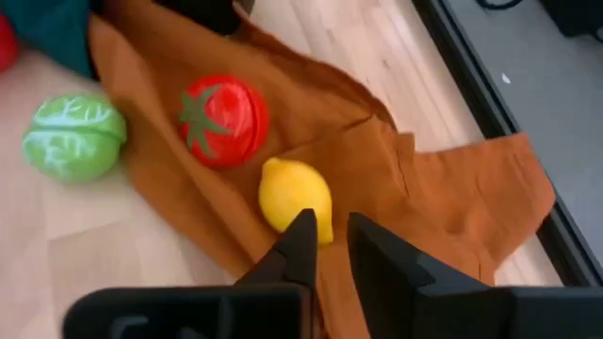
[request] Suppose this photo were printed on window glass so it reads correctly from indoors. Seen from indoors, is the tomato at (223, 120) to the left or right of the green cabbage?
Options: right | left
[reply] right
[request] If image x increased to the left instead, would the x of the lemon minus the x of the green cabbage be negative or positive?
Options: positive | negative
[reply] negative
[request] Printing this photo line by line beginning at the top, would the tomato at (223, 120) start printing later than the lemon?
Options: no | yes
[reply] no
